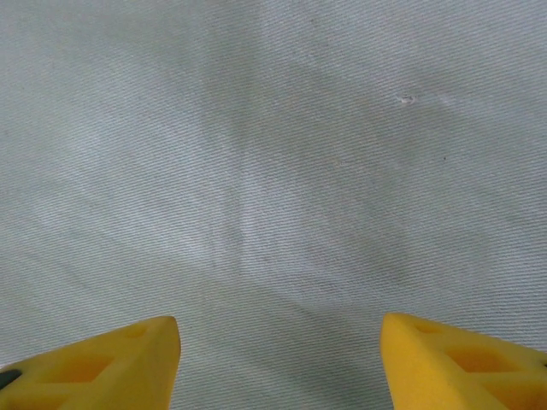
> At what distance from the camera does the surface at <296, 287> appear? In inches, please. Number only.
6.3
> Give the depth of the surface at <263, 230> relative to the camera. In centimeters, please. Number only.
15.9
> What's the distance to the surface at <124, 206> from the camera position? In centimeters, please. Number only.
17.2
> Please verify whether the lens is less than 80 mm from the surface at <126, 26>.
No
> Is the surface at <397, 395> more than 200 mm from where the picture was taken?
No
